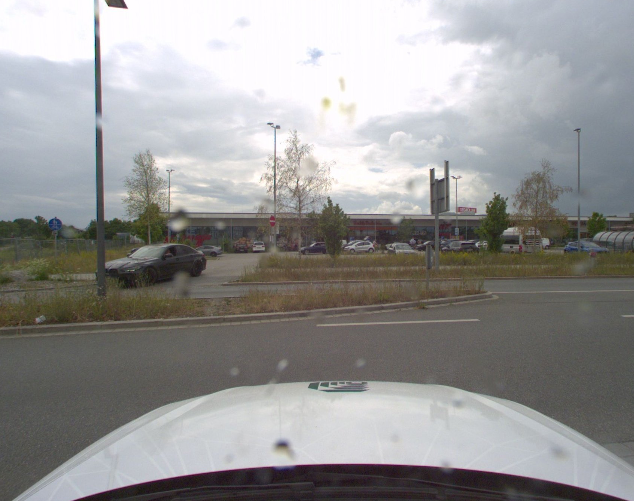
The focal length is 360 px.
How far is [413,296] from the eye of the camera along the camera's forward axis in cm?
837

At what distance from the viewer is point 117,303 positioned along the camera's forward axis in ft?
23.4

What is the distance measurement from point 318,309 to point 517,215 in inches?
783

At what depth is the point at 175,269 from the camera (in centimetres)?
1443

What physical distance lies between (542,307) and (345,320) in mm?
4461

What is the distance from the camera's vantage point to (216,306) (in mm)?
8013

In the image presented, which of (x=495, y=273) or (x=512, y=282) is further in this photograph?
(x=495, y=273)

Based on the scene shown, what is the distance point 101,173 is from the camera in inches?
299

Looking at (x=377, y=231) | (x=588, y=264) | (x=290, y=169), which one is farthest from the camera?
(x=377, y=231)

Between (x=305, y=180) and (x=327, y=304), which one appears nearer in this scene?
(x=327, y=304)

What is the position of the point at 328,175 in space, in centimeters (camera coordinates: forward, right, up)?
(2181, 72, 450)

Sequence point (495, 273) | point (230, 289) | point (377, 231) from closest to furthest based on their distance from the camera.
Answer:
point (230, 289), point (495, 273), point (377, 231)

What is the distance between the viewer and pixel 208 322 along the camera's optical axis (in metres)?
6.68

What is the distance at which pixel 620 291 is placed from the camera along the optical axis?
10.1 m

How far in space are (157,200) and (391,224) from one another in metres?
55.1

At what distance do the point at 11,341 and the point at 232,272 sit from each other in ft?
37.7

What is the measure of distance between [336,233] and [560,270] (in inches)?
594

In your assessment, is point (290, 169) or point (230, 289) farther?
point (290, 169)

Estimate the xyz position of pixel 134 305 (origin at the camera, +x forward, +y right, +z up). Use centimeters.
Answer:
(731, -357, -106)

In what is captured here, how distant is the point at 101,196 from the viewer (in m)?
7.60

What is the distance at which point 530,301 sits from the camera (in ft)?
27.4

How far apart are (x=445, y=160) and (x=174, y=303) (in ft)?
38.5

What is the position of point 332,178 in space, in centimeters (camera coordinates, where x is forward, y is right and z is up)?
(2219, 98, 437)
